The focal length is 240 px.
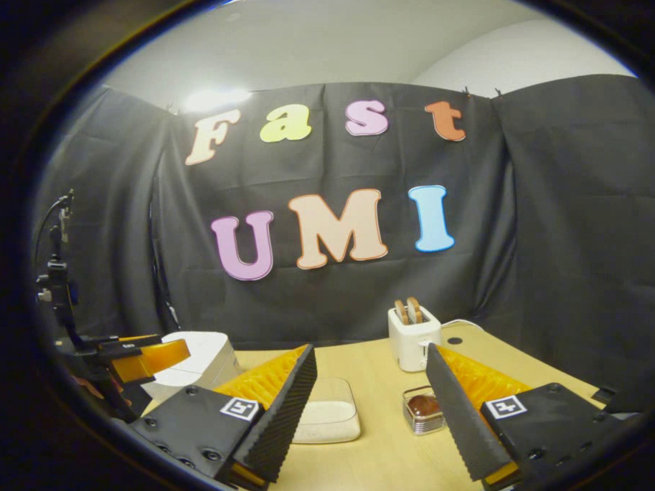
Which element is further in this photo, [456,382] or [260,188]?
[260,188]

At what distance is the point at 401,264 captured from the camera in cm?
89.7

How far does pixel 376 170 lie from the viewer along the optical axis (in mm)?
917

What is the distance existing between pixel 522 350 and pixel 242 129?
1.841 metres

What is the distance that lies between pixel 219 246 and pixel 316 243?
0.425 m

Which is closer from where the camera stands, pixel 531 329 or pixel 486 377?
pixel 486 377

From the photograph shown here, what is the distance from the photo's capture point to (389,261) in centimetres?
90.1

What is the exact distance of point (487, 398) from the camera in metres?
0.058

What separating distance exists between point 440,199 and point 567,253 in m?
0.655

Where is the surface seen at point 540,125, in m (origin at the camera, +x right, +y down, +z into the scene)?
(0.993, -0.726, 0.605)

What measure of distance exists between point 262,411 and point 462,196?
1090mm

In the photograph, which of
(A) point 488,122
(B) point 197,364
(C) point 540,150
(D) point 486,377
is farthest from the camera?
(A) point 488,122

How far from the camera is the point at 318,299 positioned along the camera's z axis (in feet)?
2.993

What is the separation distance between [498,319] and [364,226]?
32.46 inches

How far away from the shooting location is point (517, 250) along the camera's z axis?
2.731ft

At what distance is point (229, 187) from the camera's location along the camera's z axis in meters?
0.907

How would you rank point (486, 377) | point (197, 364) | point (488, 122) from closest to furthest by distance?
point (486, 377) < point (197, 364) < point (488, 122)

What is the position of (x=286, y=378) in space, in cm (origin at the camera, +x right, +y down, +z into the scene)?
(-2.4, 7.4, 9.6)

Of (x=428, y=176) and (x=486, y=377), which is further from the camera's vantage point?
(x=428, y=176)

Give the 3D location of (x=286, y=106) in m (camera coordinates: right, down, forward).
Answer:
(-0.233, -0.741, 0.894)

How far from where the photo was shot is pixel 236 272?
913 millimetres

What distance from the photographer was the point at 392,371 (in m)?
0.572

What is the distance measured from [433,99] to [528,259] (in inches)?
42.67
